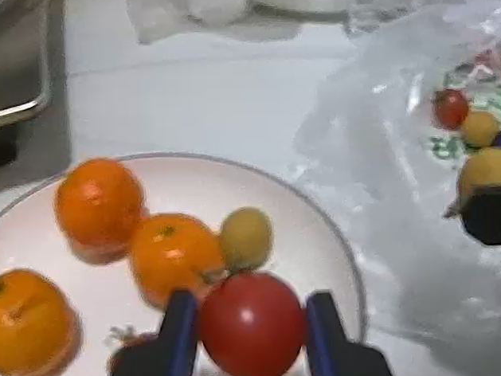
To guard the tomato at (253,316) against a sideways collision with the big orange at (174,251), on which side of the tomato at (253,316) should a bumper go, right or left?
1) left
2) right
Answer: 1) left
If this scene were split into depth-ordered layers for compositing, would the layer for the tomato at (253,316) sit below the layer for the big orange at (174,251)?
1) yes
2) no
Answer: 2) no
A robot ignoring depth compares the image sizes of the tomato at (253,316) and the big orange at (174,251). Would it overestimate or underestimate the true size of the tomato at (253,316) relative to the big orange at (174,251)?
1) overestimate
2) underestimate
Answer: 1) overestimate
